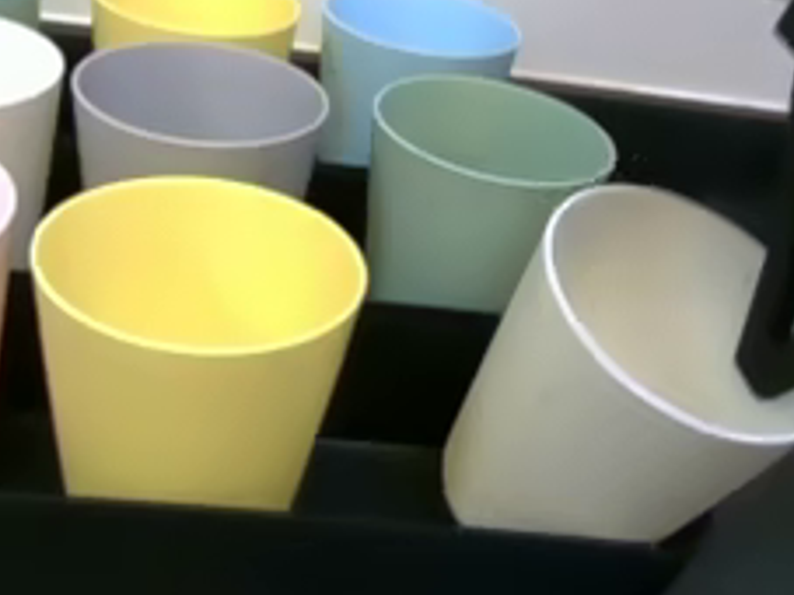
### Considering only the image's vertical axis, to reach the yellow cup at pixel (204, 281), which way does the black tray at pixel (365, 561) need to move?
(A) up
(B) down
A

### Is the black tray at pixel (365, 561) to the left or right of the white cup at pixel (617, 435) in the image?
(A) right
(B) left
B

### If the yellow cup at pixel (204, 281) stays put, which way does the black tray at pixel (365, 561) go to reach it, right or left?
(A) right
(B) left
B

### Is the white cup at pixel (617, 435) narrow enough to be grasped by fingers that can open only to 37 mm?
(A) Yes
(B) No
B

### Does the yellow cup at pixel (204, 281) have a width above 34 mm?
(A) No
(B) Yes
B

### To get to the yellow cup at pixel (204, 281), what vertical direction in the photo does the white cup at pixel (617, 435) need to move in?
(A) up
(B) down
A

